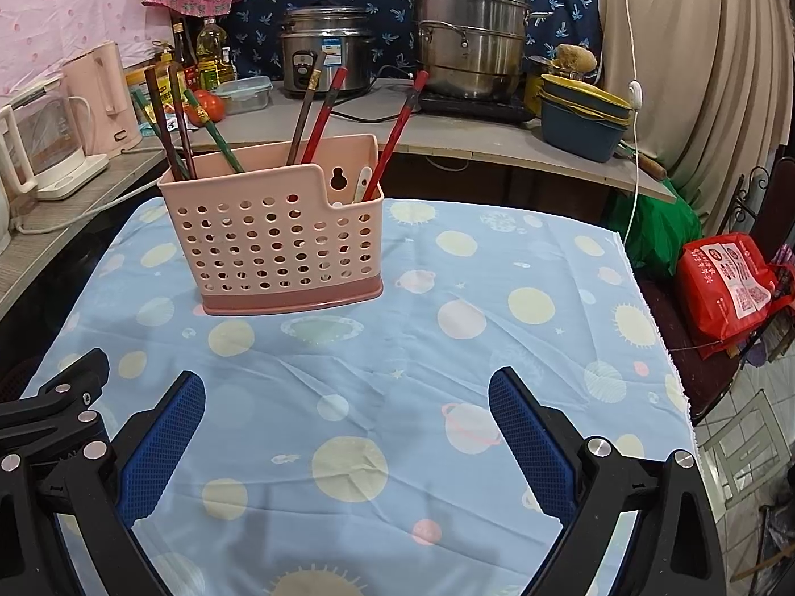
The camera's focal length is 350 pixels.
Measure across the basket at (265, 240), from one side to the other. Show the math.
Physical size ≈ 15.9 cm
Opposite edges: (265, 144), (285, 312)
Size in pixels = √((285 − 265)² + (312 − 144)²) = 169 px
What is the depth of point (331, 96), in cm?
27.1
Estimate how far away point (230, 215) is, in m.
0.27
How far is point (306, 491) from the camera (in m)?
0.21
